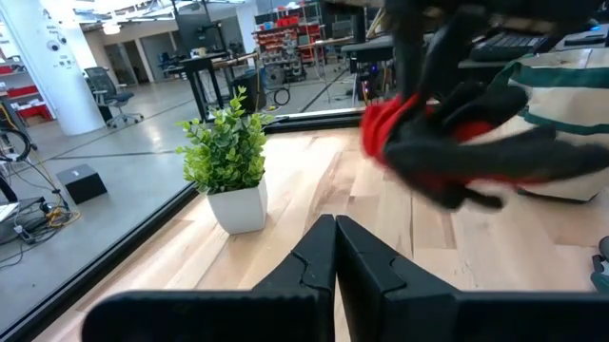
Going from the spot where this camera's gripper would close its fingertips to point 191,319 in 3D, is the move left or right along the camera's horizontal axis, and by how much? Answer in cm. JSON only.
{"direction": "left", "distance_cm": 2.3}

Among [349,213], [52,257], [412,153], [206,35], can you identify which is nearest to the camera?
[412,153]

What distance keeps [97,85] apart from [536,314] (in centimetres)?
444.0

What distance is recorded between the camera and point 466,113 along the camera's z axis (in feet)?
0.653

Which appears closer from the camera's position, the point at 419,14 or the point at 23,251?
the point at 419,14

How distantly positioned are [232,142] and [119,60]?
4.956 metres

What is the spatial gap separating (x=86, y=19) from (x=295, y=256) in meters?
5.261

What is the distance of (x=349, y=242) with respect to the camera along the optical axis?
8.3cm

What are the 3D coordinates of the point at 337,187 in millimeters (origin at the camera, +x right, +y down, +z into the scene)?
(44, 21, 449)

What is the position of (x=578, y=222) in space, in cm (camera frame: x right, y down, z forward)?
(26.8, 4.9, 30.1)

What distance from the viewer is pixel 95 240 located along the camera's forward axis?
186.9 cm

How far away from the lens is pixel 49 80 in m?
3.465

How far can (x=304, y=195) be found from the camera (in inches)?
17.49

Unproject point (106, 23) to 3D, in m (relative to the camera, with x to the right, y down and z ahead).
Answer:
(-2.694, -2.016, 4.081)

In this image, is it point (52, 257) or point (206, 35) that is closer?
point (52, 257)

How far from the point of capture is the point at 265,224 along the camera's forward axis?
0.390m

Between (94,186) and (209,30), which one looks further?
(209,30)

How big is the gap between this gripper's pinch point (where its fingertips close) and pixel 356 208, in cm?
28.8

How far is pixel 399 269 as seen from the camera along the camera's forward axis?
0.066m

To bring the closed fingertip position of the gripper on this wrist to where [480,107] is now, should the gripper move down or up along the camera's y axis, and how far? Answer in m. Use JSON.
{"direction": "up", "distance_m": 0.061}

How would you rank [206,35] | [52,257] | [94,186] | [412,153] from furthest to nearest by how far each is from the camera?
1. [206,35]
2. [94,186]
3. [52,257]
4. [412,153]

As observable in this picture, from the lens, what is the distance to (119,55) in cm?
428.0

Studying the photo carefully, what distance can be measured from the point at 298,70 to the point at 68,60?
2660 millimetres

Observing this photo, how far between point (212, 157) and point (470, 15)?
0.281m

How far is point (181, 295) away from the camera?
3.5cm

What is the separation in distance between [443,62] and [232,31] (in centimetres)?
419.2

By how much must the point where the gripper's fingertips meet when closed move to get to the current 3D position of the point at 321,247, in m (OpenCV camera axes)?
(-0.007, 0.000, -0.031)
